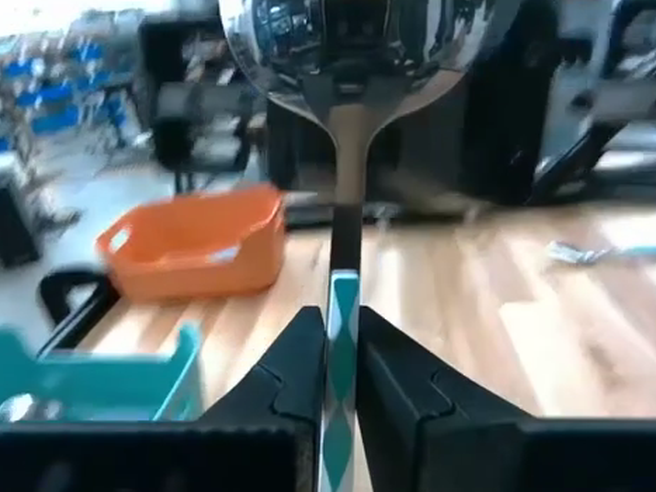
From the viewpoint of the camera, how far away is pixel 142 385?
32.5 centimetres

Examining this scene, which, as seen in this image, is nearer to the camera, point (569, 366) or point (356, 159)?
point (356, 159)

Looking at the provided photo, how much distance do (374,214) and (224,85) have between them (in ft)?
1.494

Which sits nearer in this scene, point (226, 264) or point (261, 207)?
point (226, 264)

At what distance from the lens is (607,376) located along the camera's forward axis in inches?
12.56

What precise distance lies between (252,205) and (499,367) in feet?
1.127

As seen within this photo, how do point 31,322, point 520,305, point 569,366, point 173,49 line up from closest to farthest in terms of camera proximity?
point 173,49 < point 569,366 < point 520,305 < point 31,322

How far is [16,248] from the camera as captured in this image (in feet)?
9.900

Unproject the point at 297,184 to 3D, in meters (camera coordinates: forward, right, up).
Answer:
(0.141, -0.010, 0.019)

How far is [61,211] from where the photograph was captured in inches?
149.64

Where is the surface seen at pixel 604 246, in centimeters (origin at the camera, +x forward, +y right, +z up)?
(47.3, 27.7, -0.1)

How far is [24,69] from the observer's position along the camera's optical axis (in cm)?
428.9

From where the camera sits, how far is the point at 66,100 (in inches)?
185.49

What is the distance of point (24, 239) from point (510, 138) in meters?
3.614

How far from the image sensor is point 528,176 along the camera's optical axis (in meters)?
0.132

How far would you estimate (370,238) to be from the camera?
0.572 m

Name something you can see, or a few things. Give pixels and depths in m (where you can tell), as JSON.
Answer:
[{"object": "teal handle", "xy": [340, 350], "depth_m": 0.089}, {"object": "shiny bowl", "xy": [358, 42]}]

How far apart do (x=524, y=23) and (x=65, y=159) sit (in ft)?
19.677
